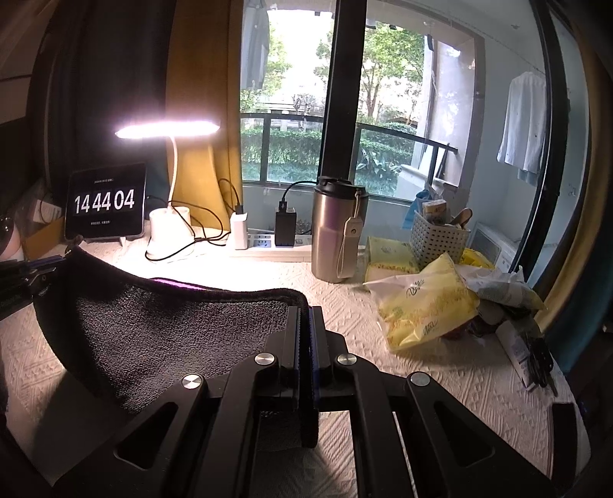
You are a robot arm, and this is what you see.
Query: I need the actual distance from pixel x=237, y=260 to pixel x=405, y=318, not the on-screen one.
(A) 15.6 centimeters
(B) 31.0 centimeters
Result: (B) 31.0 centimeters
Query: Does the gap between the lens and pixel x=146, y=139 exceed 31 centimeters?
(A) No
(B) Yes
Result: (B) Yes
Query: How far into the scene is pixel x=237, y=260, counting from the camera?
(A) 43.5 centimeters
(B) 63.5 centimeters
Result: (A) 43.5 centimeters
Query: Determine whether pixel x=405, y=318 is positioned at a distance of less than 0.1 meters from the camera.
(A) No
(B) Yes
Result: (A) No
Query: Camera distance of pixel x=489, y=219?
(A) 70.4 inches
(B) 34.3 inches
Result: (A) 70.4 inches
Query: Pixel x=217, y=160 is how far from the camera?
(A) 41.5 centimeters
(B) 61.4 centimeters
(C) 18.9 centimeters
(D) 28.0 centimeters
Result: (A) 41.5 centimeters
